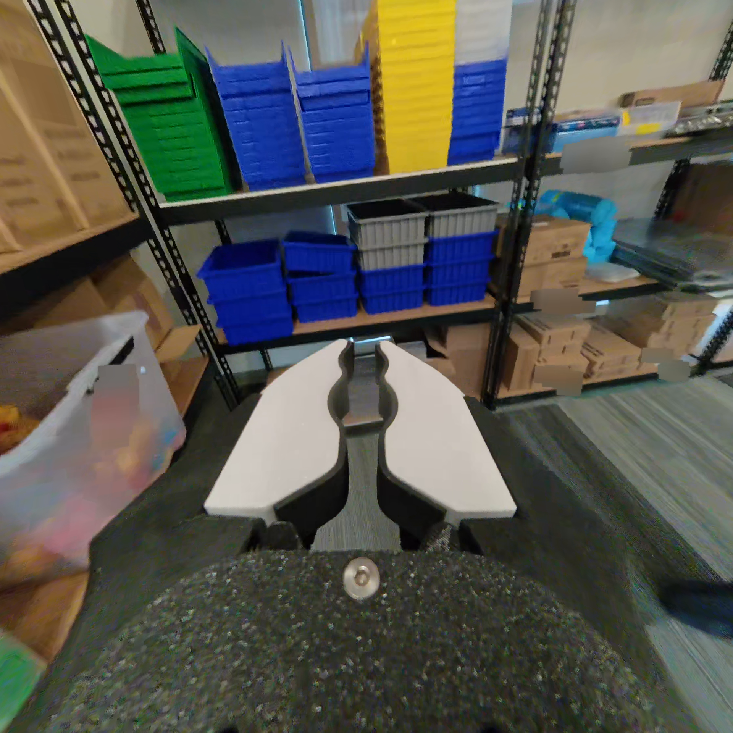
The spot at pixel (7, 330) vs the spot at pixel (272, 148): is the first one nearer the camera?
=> yes
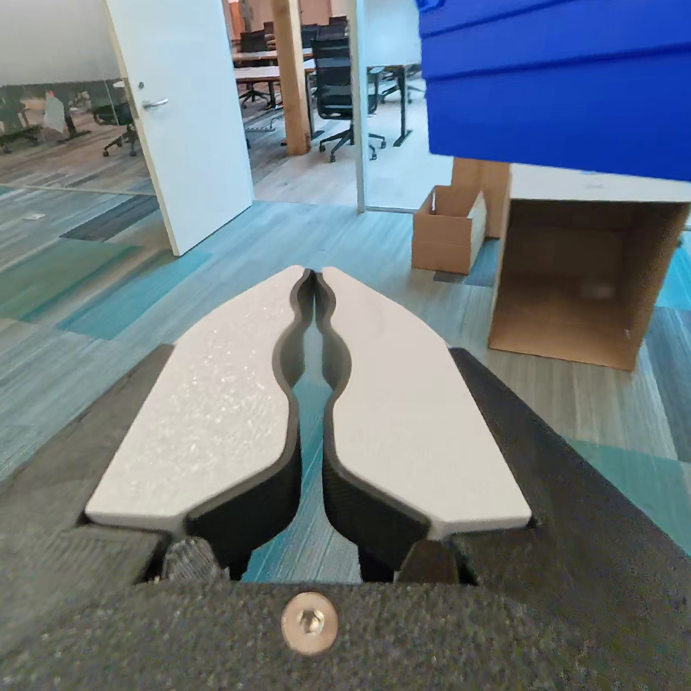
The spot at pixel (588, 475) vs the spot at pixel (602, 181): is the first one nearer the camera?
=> yes
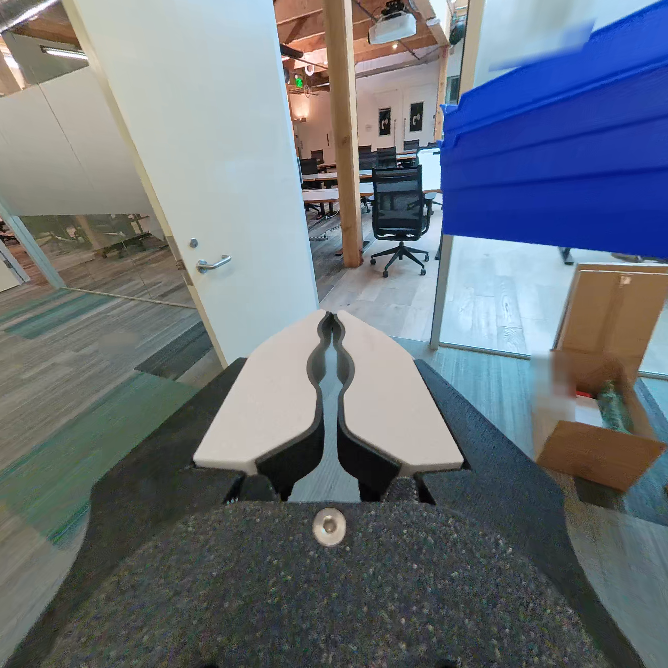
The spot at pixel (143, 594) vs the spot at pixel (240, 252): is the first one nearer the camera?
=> yes
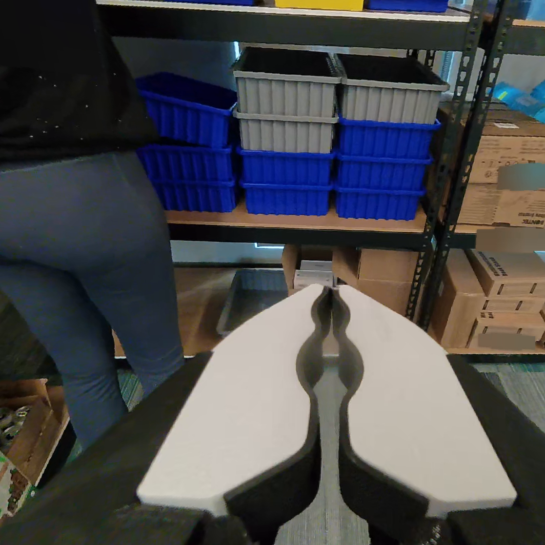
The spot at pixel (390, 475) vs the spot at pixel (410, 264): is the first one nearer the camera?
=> yes
